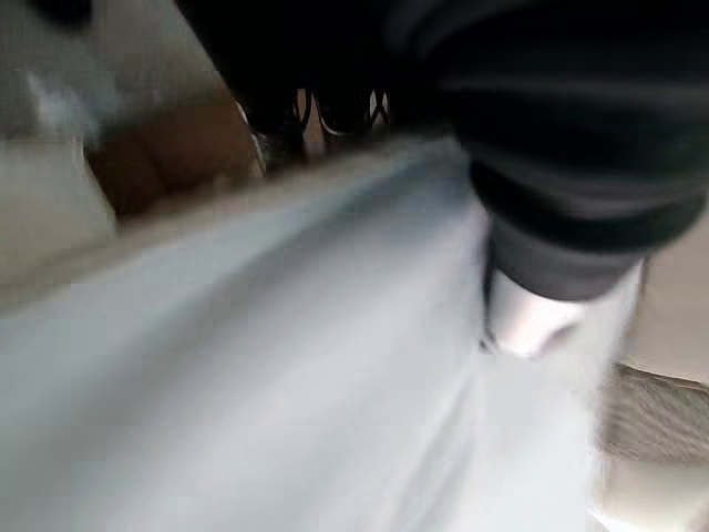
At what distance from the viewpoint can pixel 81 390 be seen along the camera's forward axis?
8.2cm

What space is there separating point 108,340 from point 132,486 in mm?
36

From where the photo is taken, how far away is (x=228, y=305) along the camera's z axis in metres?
0.097

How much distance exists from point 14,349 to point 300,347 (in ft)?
0.213

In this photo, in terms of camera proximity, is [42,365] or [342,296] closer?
[42,365]

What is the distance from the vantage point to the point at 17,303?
7.3 centimetres

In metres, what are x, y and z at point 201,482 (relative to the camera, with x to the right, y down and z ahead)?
(-0.044, 0.054, 0.095)

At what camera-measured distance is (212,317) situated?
95mm

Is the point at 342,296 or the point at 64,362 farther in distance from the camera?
the point at 342,296

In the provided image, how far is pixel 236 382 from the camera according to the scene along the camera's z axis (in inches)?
3.89

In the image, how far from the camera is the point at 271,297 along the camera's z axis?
10.2 centimetres

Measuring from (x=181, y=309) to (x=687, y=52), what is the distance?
12.8 cm

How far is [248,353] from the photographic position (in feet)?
0.328

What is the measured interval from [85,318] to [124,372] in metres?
0.016

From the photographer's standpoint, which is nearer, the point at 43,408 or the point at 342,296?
the point at 43,408

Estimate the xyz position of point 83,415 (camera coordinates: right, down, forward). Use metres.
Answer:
(-0.066, 0.031, 0.082)

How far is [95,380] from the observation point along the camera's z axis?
83 millimetres

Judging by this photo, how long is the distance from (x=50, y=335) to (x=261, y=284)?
0.157 ft

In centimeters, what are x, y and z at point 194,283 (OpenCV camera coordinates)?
(-4.4, -0.1, 9.1)

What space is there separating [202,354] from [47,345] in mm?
32

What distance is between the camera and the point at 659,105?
0.083 metres
